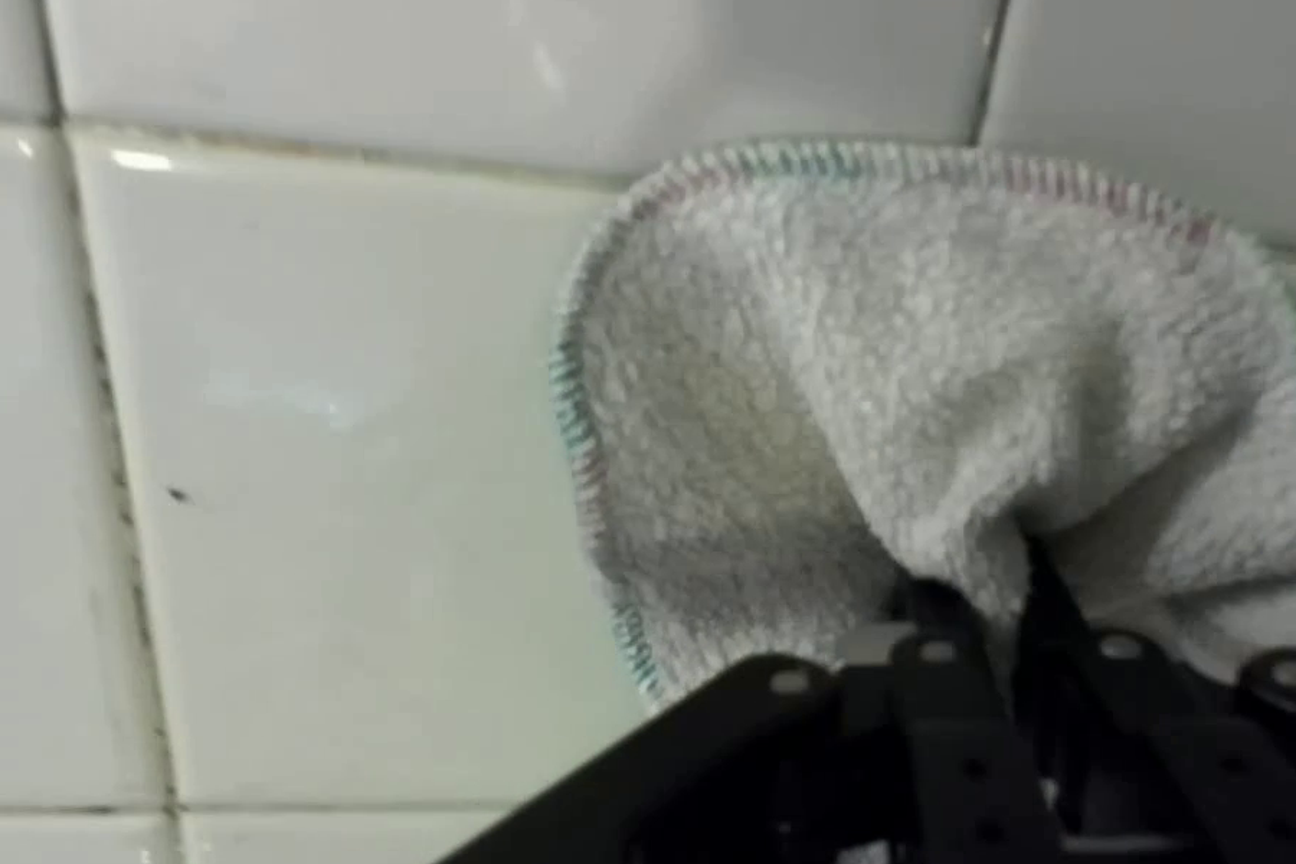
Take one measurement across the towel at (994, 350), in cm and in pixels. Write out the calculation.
Physical span ≈ 6.5 cm
Edge pixels: (982, 151), (1012, 635)
Span in the image = √((1012 - 982)² + (635 - 151)²) = 485 px
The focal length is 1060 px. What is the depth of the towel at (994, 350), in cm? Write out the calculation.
Distance from the camera = focal length · physical span / span in the image = 1060 · 6.5 / 485 = 14.2 cm
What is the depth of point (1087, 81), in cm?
13.7
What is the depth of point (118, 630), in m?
0.156
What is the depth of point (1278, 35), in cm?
13.8
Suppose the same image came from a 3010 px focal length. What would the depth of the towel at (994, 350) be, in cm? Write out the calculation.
Distance from the camera = focal length · physical span / span in the image = 3010 · 6.5 / 485 = 40.3 cm
